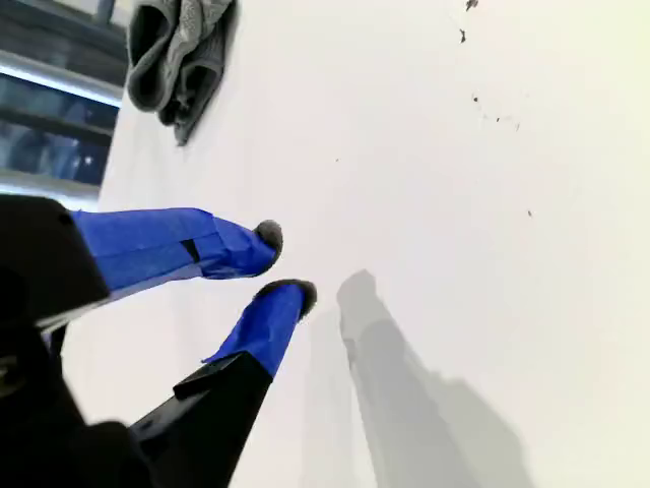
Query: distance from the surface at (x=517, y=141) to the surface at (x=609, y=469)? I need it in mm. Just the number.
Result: 72
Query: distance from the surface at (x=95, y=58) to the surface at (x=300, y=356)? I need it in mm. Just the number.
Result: 2722
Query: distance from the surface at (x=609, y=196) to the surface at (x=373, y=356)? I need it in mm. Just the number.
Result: 81
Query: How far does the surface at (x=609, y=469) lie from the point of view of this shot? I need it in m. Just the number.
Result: 0.086
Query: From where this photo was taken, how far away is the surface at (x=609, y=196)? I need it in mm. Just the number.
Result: 93
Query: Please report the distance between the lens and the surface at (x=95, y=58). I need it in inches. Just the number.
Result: 94.7
